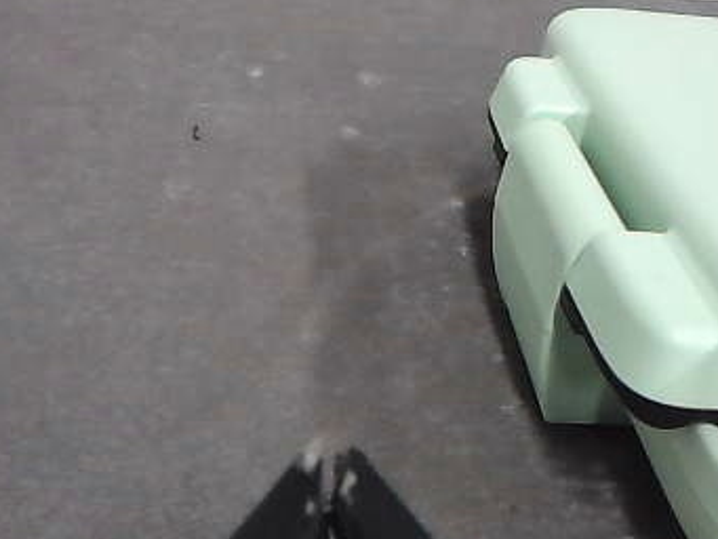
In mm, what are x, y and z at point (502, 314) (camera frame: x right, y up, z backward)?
(54, -17, -361)

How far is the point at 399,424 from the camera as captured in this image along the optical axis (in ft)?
1.00

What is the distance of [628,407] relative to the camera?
0.24m

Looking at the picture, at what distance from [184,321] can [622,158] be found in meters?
0.16

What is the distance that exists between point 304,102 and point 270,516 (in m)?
0.41

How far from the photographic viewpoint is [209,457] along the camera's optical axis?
284 millimetres

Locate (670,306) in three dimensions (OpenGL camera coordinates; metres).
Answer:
(0.076, -0.009, -0.236)

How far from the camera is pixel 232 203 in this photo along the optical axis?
1.333 feet

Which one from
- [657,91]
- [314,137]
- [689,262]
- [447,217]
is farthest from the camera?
[314,137]

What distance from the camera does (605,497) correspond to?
0.951 feet

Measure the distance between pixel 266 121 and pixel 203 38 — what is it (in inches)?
4.35

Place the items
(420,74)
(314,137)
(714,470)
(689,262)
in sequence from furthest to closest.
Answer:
(420,74) → (314,137) → (689,262) → (714,470)

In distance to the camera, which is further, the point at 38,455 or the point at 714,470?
the point at 38,455

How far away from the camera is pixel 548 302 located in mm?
288

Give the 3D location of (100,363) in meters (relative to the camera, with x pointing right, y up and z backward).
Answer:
(-0.085, -0.031, -0.313)

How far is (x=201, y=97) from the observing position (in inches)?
19.27

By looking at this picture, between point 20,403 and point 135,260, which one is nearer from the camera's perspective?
point 20,403

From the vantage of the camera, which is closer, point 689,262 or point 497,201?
point 689,262

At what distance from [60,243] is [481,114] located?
242 mm

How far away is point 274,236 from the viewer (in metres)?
0.39

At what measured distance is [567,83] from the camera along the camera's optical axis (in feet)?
1.14

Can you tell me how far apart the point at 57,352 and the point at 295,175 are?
0.15 m

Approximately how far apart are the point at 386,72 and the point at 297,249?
19.6 centimetres
